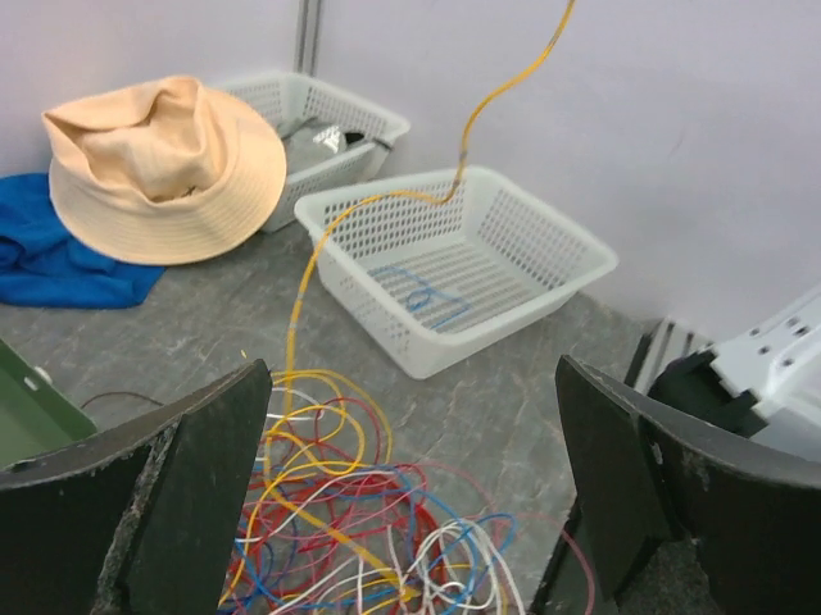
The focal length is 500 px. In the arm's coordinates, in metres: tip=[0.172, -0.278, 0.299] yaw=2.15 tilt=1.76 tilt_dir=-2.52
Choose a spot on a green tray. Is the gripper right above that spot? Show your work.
Green tray: pixel (41, 422)
Spot straight below the gripper: below the picture
Offset right in the picture: about -0.252 m
Offset up in the picture: about 0.153 m
Picture right, in the arm's axes = (cos(yaw), sin(yaw)) = (cos(2.15), sin(2.15)) = (-0.547, 0.837)
Picture up, in the arm's axes = (-sin(yaw), cos(yaw)) = (-0.837, -0.547)
Move = offset right * picture right + offset up * picture up = -0.252 * (-0.547, 0.837) + 0.153 * (-0.837, -0.547) = (0.010, -0.295) m
New position = tip + move = (0.172, -0.278) + (0.010, -0.295) = (0.182, -0.573) m
Distance to move = sqrt(0.010^2 + (-0.295)^2) = 0.295 m
Lined up (within 0.02 m)? 0.295 >= 0.02, so no
